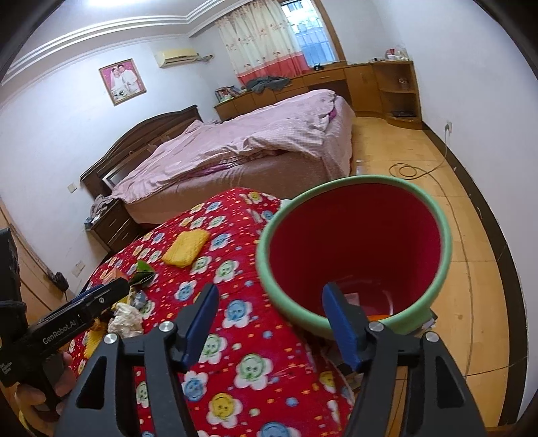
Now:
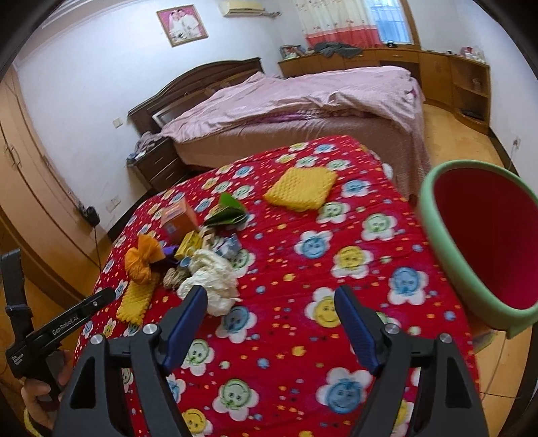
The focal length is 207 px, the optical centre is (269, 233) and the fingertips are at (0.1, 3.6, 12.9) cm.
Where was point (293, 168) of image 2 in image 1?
[184, 232]
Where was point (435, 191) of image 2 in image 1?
[276, 230]
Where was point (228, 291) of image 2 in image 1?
[134, 327]
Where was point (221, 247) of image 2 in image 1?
[135, 300]
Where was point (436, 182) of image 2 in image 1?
[285, 219]
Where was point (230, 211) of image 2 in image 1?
[138, 274]
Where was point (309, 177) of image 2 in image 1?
[188, 239]
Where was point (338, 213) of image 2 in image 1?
[203, 265]
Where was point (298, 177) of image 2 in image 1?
[183, 240]
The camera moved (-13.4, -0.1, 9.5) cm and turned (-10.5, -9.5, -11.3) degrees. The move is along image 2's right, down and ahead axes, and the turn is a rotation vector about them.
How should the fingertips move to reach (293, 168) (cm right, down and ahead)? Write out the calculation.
Match in image 1: (184, 232)
Lens distortion: too large to triangulate
Depth ≈ 30.8 cm
Right of the camera ≈ 3.7 cm
Down from the camera ≈ -10.1 cm
From the fingertips = (right, down, depth) − fingertips = (3.7, -10.1, 30.8) − (0.1, 3.6, 12.9) = (3.6, -13.7, 17.9) cm
Would the fingertips close on that exact spot? no
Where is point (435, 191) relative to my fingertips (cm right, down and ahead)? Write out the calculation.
Match in image 1: (276, 230)
Lens distortion: too large to triangulate
Depth ≈ 19.5 cm
Right of the camera ≈ 20.9 cm
Down from the camera ≈ -5.4 cm
From the fingertips = (right, down, depth) − fingertips = (20.9, -5.4, 19.5) − (0.1, 3.6, 12.9) = (20.8, -9.0, 6.6) cm
Would the fingertips close on that exact spot? no
